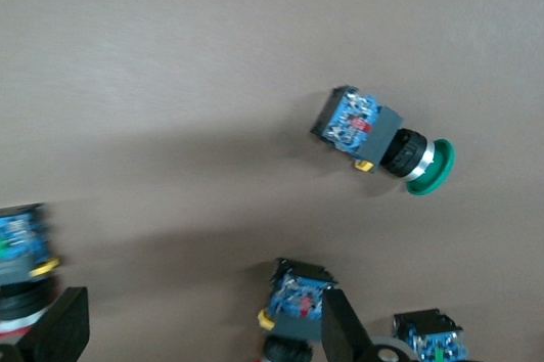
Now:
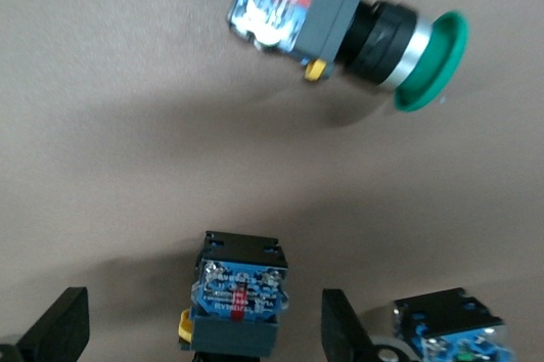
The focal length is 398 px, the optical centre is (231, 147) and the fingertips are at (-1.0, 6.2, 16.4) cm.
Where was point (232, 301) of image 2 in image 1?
[301, 304]
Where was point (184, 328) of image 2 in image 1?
[264, 320]
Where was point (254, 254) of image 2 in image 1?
[315, 274]
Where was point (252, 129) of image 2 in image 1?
[315, 193]
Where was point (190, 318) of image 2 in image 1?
[271, 313]
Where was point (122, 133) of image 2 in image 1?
[233, 182]
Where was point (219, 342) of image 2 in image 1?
[290, 330]
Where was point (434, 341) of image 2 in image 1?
[420, 339]
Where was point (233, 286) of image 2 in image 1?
[303, 294]
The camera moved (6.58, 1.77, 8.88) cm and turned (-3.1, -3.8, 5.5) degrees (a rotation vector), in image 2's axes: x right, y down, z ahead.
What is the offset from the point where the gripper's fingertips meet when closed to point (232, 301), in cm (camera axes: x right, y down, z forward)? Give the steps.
Match in image 1: (301, 304)
Lens distortion: small
Corrected for the turn = (301, 304) rotated by (3.1, 3.8, -5.5) degrees = (341, 273)
Parallax in x = 341 - 232 = 109 px
Pixels from centre = 341 - 231 = 110 px
Depth = (focal length · move right - pixels from centre · move ahead) / parallax = (398 · 6.58 - 110 · 8.88) / 109 = (2618.84 - 976.8) / 109 = 1642.04 / 109 = 15.1 cm
Right of the camera = (x - centre x) · depth / focal length = (232 - 231) · 15.1 / 398 = 0.0 cm
Down from the camera = (y - centre y) · depth / focal length = (301 - 147) · 15.1 / 398 = 5.8 cm
Offset = (right, down, depth) - fingertips = (0.0, 5.8, 15.1) - (-1.0, 6.2, 16.4) = (1.0, -0.4, -1.3) cm
Would closing now pinch that exact spot? yes
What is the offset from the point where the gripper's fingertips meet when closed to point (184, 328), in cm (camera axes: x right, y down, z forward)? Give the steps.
Match in image 1: (264, 320)
Lens distortion: small
Corrected for the turn = (264, 320) rotated by (3.1, 3.8, -5.5) degrees = (305, 291)
Parallax in x = 305 - 184 = 121 px
Pixels from centre = 305 - 231 = 74 px
Depth = (focal length · move right - pixels from centre · move ahead) / parallax = (398 · 6.58 - 74 · 8.88) / 121 = (2618.84 - 657.12) / 121 = 1961.72 / 121 = 16.2 cm
Right of the camera = (x - centre x) · depth / focal length = (184 - 231) · 16.2 / 398 = -1.9 cm
Down from the camera = (y - centre y) · depth / focal length = (328 - 147) · 16.2 / 398 = 7.4 cm
Offset = (right, down, depth) - fingertips = (-1.9, 7.4, 16.2) - (-1.0, 6.2, 16.4) = (-0.9, 1.2, -0.2) cm
Would closing now pinch that exact spot? maybe
